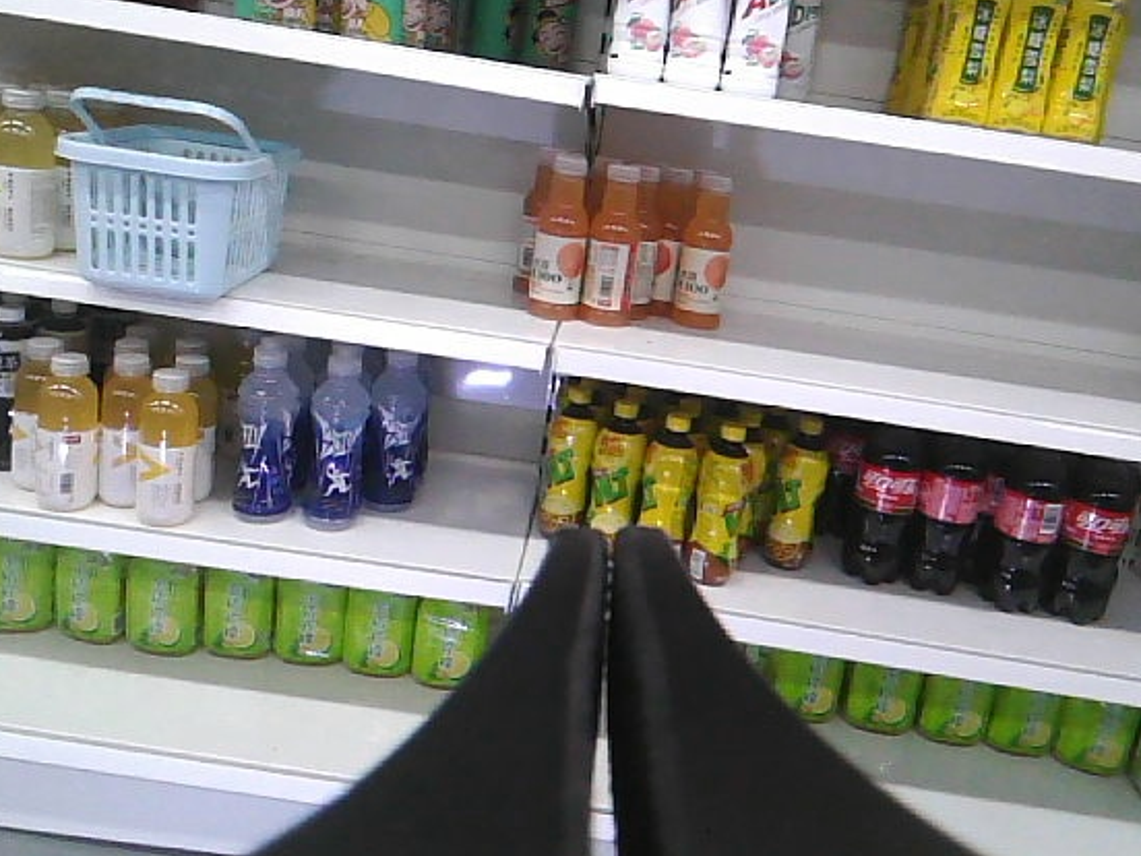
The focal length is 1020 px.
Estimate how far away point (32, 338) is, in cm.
128.2
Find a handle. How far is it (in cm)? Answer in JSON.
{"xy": [83, 96], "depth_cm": 104.0}
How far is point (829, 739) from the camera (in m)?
1.410
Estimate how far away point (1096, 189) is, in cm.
140.1
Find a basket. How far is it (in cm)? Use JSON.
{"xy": [180, 205], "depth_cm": 106.0}
